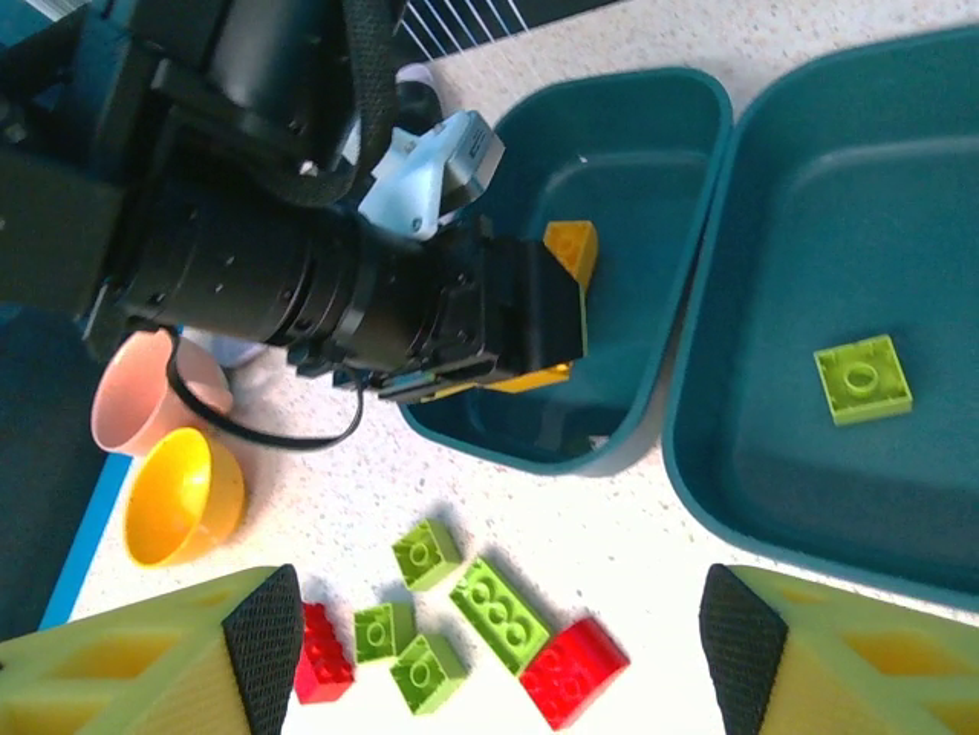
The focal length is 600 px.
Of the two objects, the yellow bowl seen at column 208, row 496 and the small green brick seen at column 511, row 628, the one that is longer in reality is the yellow bowl.
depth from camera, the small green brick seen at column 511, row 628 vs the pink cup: closer
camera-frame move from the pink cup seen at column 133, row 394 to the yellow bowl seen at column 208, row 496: 125mm right, 73mm down and 112mm back
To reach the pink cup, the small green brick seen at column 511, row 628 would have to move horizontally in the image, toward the left.
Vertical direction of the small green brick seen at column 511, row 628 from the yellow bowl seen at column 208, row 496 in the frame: down
